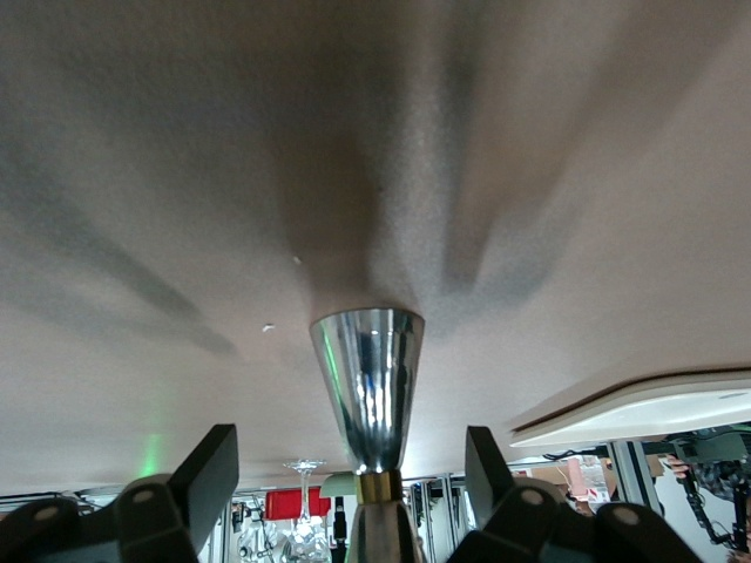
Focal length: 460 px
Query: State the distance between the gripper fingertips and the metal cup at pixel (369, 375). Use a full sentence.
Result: The Euclidean distance from the gripper fingertips to the metal cup at pixel (369, 375) is 4.1 centimetres.
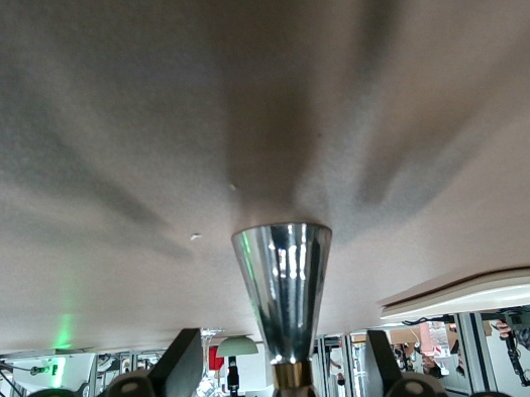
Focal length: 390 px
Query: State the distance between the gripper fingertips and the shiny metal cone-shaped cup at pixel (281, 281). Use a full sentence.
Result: The Euclidean distance from the gripper fingertips to the shiny metal cone-shaped cup at pixel (281, 281) is 4.4 centimetres.
